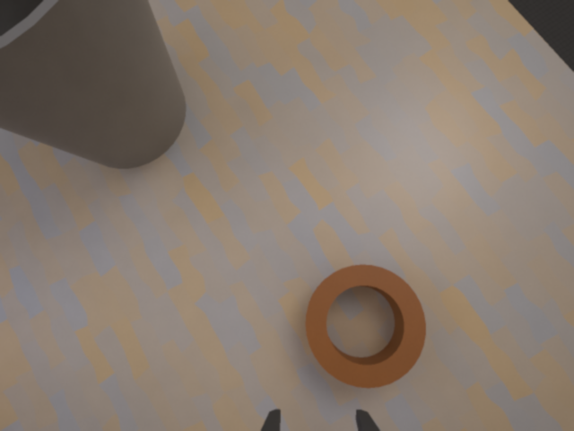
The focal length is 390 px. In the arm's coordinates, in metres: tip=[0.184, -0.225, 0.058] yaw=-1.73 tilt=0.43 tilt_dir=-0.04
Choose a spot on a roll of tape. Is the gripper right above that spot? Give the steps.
Roll of tape: pixel (400, 340)
Going straight down, the gripper lands at: (316, 386)
Error right in the image ≈ 0.035 m
Error up in the image ≈ 0.022 m
Image right, in the arm's axes = (cos(yaw), sin(yaw)) = (cos(-1.73), sin(-1.73)) = (-0.159, -0.987)
Image up, in the arm's axes = (-sin(yaw), cos(yaw)) = (0.987, -0.159)
Move = error right × image right + error up × image up = 0.035 × (-0.159, -0.987) + 0.022 × (0.987, -0.159) = (0.016, -0.038) m
New position = tip + move = (0.184, -0.225) + (0.016, -0.038) = (0.200, -0.263) m
Length of the move = √(0.016² + (-0.038)²) = 0.041 m
Lined up (within 0.02 m)? 0.041 ≥ 0.02, so no
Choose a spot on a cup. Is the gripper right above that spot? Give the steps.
Cup: pixel (89, 79)
Going straight down, the gripper lands at: (316, 386)
Error right in the image ≈ -0.070 m
Error up in the image ≈ 0.106 m
Image right, in the arm's axes = (cos(yaw), sin(yaw)) = (cos(-1.73), sin(-1.73)) = (-0.159, -0.987)
Image up, in the arm's axes = (-sin(yaw), cos(yaw)) = (0.987, -0.159)
Move = error right × image right + error up × image up = -0.070 × (-0.159, -0.987) + 0.106 × (0.987, -0.159) = (0.116, 0.052) m
New position = tip + move = (0.184, -0.225) + (0.116, 0.052) = (0.300, -0.173) m
Length of the move = √(0.116² + 0.052²) = 0.127 m
Lined up (within 0.02 m)? 0.127 ≥ 0.02, so no
